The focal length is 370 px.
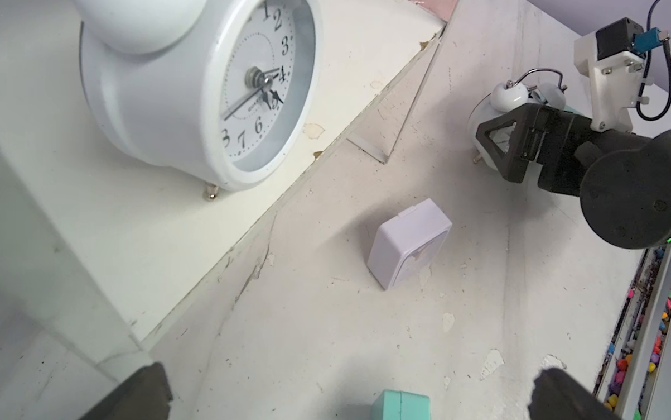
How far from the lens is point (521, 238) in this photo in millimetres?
399

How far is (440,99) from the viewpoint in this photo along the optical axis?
49.1 centimetres

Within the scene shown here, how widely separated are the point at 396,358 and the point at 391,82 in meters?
0.206

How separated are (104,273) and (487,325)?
30.8 cm

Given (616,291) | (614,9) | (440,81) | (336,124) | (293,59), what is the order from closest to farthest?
1. (293,59)
2. (336,124)
3. (616,291)
4. (440,81)
5. (614,9)

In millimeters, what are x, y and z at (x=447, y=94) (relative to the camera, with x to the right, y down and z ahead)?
(155, -151, 499)

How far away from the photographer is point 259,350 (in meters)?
0.299

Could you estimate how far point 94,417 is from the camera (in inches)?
3.17

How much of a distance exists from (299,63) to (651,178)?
0.690 ft

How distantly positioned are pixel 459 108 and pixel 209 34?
0.445 metres

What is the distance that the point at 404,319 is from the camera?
0.331m

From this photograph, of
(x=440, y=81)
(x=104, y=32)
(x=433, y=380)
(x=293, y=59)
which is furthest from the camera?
(x=440, y=81)

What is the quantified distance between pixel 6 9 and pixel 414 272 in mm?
330

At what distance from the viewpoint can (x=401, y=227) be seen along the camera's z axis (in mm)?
304

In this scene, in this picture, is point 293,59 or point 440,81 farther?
point 440,81

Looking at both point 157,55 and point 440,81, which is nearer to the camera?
point 157,55

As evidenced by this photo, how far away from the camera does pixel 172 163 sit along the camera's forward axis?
0.135 meters

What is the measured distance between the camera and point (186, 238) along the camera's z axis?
0.519 ft

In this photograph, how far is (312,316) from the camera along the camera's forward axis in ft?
1.045

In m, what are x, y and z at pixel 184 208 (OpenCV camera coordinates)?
(-0.064, -0.002, 0.164)

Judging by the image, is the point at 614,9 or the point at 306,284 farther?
the point at 614,9

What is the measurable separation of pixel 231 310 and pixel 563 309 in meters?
0.313

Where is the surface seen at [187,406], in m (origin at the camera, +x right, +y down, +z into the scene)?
(-0.100, 0.125, 0.274)
